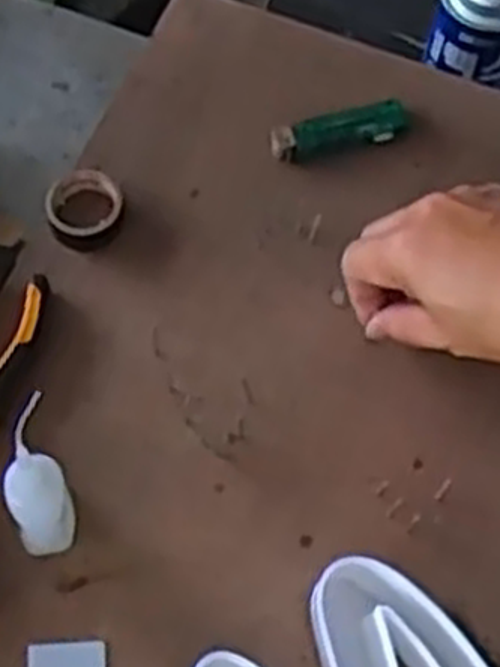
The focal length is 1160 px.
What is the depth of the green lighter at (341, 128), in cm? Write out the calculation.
Endpoints: (271, 148), (410, 116)
Actual size ≈ 8.5 cm
Apparent size = √((410 - 271)² + (148 - 116)²) = 143 px
Depth = focal length × actual size / apparent size = 1160 × 8.5 / 143 = 69.0 cm
